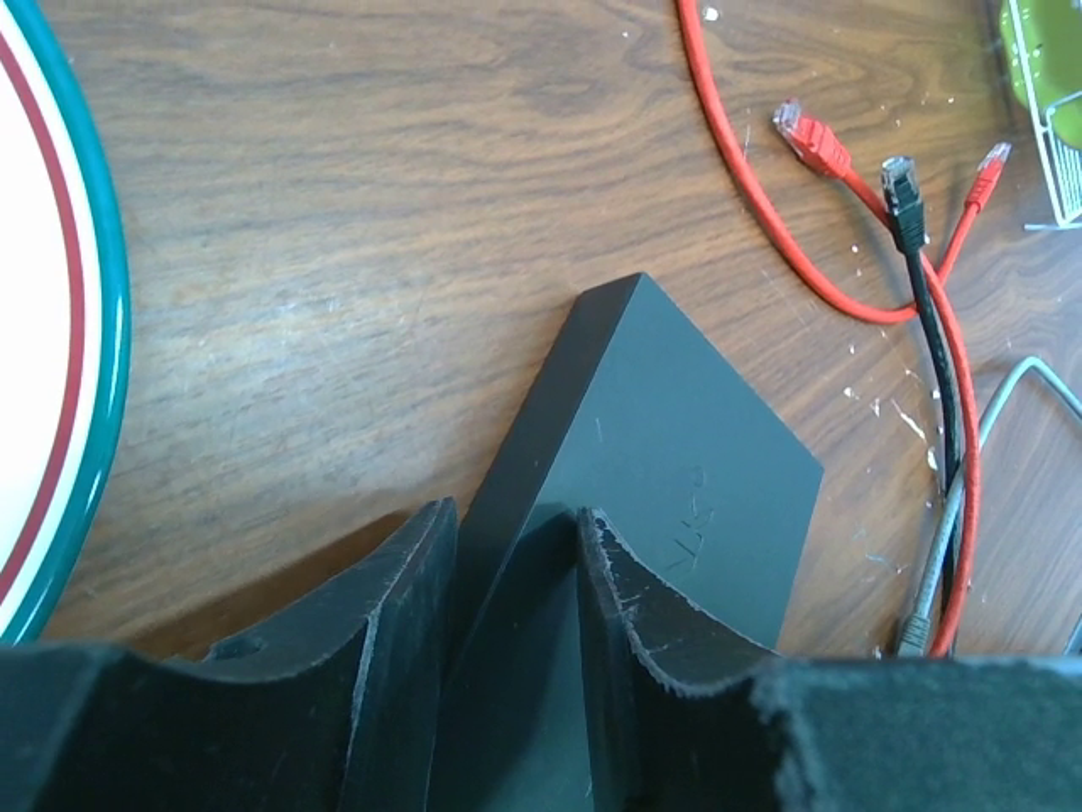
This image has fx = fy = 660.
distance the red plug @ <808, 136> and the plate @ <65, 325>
0.26 m.

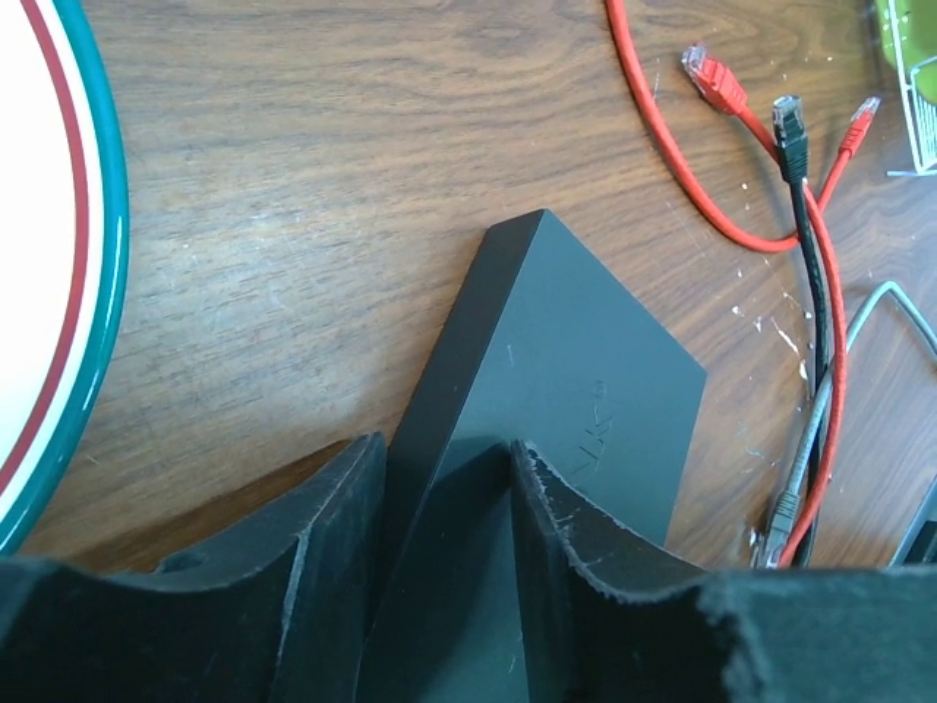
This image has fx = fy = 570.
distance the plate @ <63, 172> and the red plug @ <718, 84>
0.27 m.

